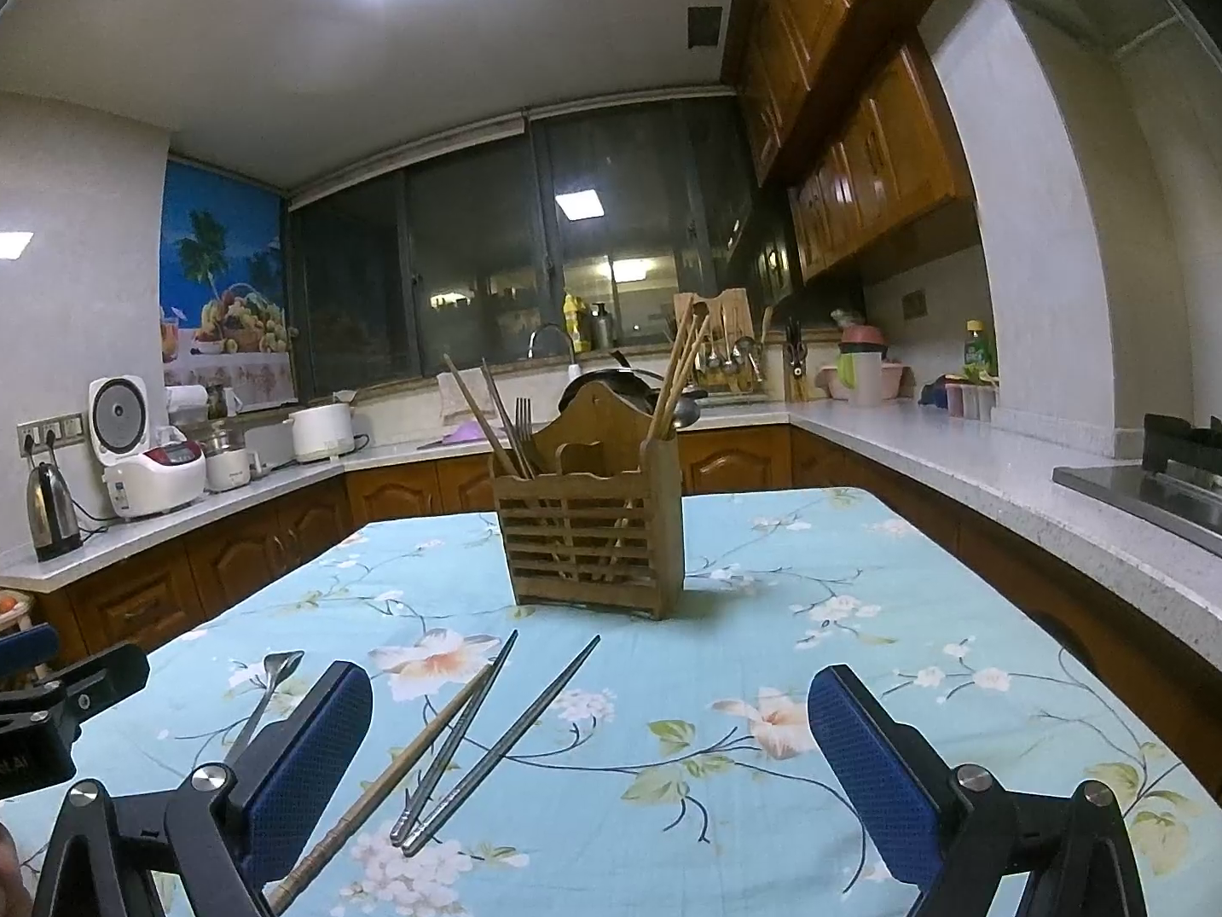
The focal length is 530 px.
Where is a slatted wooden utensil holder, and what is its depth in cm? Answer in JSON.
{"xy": [597, 534], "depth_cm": 41.0}
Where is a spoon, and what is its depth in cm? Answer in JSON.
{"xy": [279, 665], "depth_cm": 36.4}
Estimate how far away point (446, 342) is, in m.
2.204
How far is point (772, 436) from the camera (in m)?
1.404
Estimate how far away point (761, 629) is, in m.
0.356
